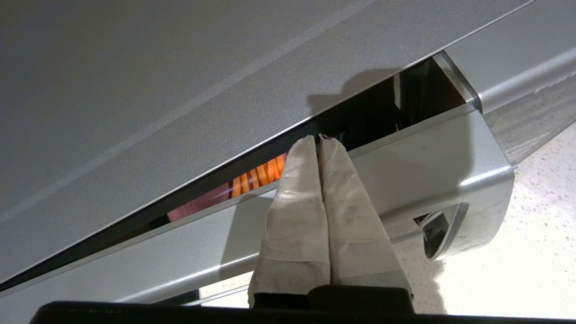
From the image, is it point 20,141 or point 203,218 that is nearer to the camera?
point 203,218

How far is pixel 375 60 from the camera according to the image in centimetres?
10.6

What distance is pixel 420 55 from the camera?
0.10 meters

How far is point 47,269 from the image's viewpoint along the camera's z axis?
14.8 cm

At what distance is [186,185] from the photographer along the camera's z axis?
0.409ft

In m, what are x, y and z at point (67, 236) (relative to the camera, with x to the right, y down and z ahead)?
(-0.109, 0.036, 0.141)

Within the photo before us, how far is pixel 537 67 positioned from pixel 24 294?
24.2cm

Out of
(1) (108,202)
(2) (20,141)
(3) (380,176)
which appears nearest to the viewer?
(3) (380,176)

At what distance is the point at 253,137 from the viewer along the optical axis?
0.12m

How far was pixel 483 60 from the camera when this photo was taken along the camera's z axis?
9.3 cm

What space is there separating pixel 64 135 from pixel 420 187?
186mm

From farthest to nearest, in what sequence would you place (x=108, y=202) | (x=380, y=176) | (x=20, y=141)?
(x=20, y=141) → (x=108, y=202) → (x=380, y=176)

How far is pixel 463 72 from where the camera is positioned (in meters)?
0.10

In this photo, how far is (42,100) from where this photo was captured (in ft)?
0.59

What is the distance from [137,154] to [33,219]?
2.95 inches

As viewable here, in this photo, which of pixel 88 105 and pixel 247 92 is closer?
pixel 247 92

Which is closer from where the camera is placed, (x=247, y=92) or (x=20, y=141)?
(x=247, y=92)

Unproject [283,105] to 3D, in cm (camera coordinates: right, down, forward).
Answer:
(-0.2, -2.2, 11.5)

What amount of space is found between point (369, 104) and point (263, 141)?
0.04 metres

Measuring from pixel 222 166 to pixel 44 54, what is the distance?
0.570ft

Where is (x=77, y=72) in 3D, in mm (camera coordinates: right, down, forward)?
(-127, -54, 172)

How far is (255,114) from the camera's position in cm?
11.9

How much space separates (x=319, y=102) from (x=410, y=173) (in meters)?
0.04
